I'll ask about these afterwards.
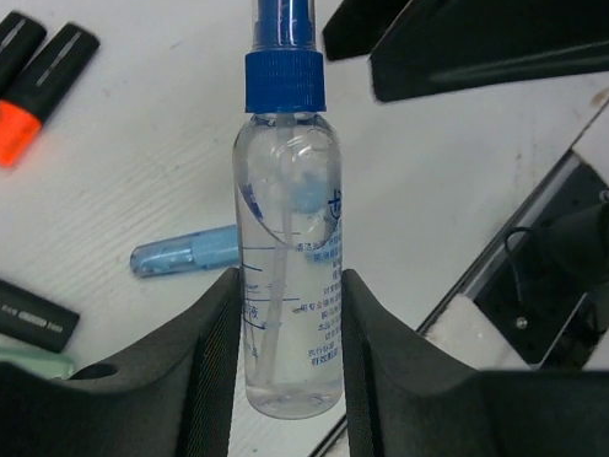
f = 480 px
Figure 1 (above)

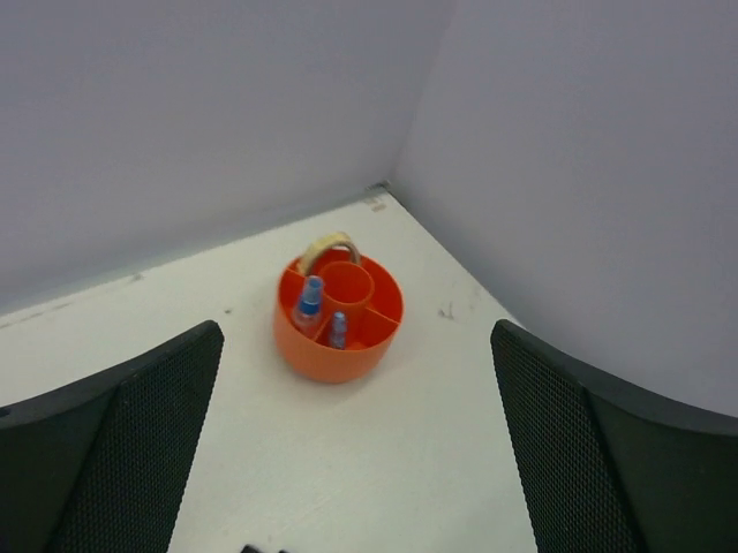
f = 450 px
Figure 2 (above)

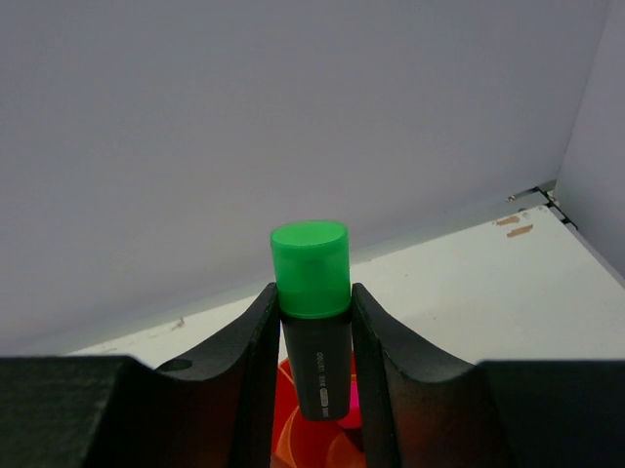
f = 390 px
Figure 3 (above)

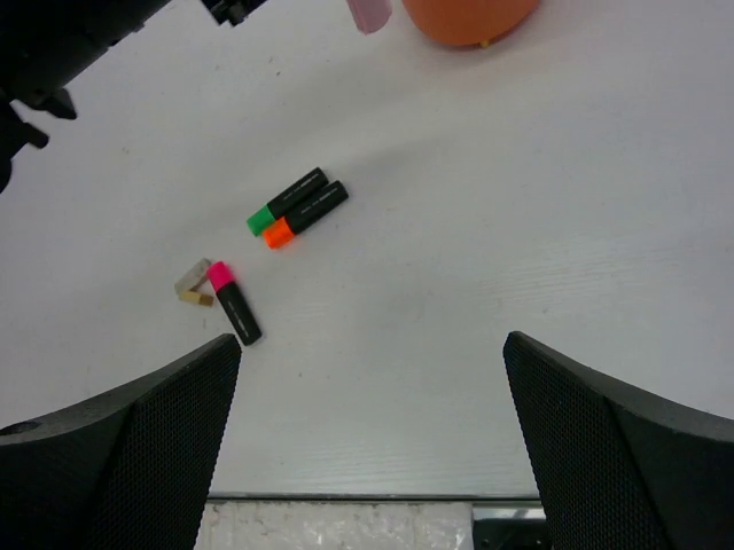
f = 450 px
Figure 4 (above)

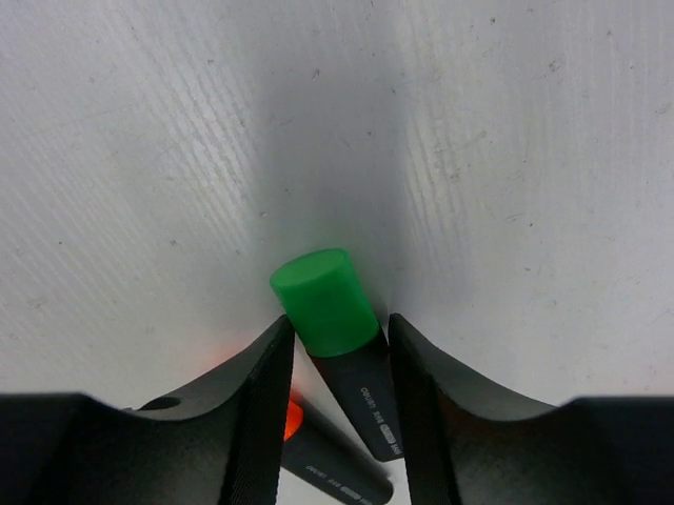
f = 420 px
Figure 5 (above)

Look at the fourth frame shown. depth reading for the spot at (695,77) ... 0.379 m
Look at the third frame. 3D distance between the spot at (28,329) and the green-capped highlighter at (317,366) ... 0.468 m
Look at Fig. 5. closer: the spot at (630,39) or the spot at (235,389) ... The spot at (235,389)
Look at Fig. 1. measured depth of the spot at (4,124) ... 0.279 m
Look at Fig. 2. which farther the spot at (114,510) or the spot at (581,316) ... The spot at (581,316)
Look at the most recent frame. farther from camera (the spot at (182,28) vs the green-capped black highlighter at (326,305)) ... The green-capped black highlighter at (326,305)
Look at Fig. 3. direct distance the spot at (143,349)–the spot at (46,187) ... 0.201 m
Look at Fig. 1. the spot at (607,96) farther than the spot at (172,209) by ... 0.184 m
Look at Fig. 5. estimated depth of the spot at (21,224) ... 0.126 m
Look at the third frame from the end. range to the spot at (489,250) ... 0.419 m
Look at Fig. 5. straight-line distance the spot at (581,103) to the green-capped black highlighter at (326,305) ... 0.093 m
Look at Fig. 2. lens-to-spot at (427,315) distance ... 0.652 m
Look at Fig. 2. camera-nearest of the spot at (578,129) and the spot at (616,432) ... The spot at (616,432)
